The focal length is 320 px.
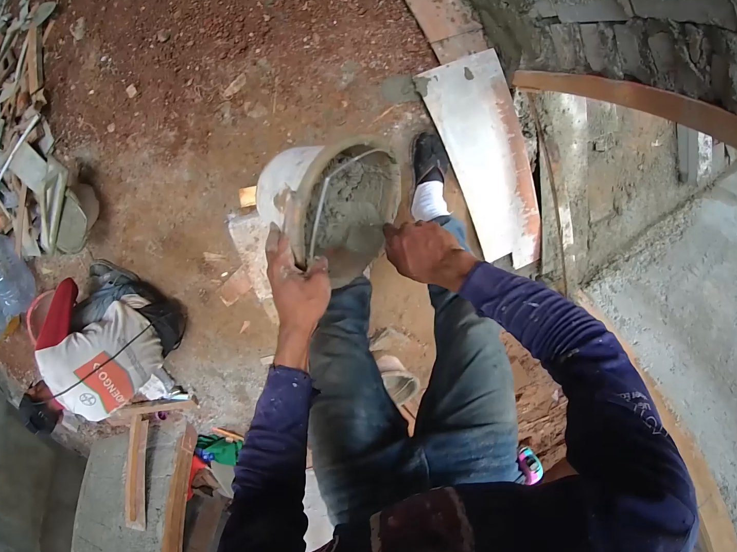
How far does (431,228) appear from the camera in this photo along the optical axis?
0.472 meters

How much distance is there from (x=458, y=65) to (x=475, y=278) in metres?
0.627

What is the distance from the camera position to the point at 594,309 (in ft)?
3.135

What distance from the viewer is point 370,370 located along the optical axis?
614mm

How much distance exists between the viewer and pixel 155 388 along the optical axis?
1.248 m

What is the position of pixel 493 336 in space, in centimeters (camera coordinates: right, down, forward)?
(22.8, 11.2, 54.1)

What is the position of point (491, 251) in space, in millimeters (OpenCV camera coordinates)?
(450, -90, 1094)

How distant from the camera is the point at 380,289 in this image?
1.172m

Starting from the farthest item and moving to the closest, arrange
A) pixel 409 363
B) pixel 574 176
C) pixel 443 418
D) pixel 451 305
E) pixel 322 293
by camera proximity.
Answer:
pixel 409 363, pixel 574 176, pixel 451 305, pixel 443 418, pixel 322 293

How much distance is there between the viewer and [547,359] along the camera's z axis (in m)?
0.333

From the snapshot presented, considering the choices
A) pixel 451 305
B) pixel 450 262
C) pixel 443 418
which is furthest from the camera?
pixel 451 305

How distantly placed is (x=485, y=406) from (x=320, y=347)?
0.317 meters

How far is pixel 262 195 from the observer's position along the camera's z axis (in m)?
0.480

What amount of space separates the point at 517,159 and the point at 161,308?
1307 millimetres

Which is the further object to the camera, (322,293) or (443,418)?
(443,418)

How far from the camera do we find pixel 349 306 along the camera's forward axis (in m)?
0.773

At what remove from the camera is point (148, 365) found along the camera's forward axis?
873 mm

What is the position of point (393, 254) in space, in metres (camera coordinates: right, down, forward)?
(0.038, -0.032, 0.479)

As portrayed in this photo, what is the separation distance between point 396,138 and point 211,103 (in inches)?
21.73

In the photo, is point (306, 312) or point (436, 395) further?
point (436, 395)

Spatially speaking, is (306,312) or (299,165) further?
(299,165)

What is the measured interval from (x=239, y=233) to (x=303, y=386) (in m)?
0.693

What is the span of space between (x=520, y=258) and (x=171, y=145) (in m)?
1.283
